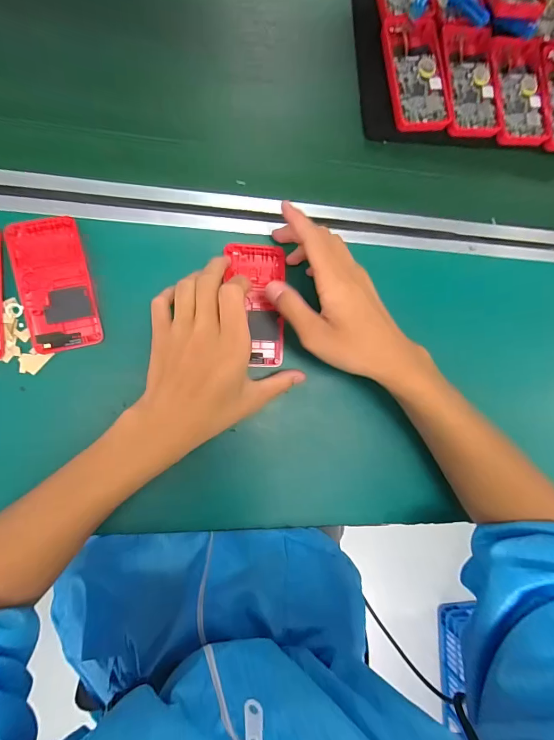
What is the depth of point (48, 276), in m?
0.334
